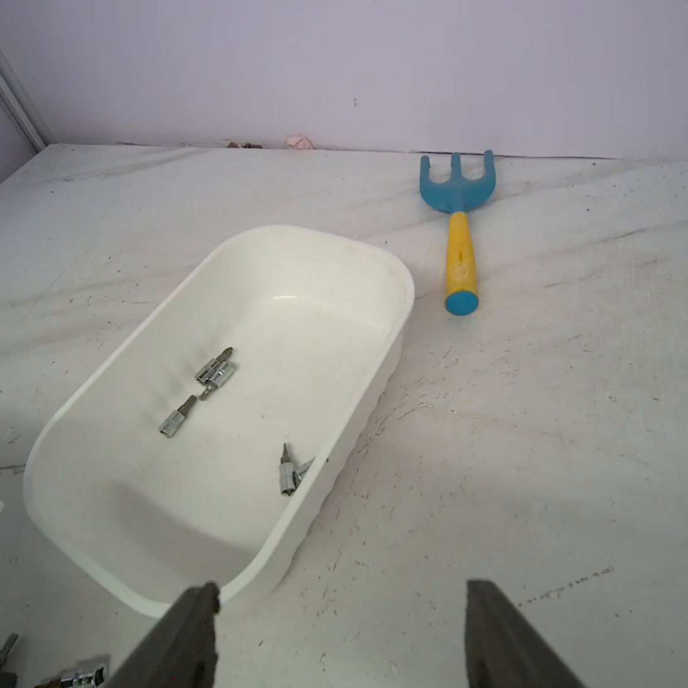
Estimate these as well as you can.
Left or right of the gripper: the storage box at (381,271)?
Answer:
Right for the storage box at (381,271).
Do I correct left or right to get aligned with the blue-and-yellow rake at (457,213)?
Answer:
It's right for the blue-and-yellow rake at (457,213).
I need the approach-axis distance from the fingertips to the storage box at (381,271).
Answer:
9 inches or so.
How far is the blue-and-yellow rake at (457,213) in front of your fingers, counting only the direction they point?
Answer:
Roughly 13 inches ahead of the tips.
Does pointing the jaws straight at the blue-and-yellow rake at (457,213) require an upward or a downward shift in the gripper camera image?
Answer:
Move up in the image.
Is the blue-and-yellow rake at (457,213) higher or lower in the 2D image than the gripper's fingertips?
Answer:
The blue-and-yellow rake at (457,213) is higher in the 2D image.
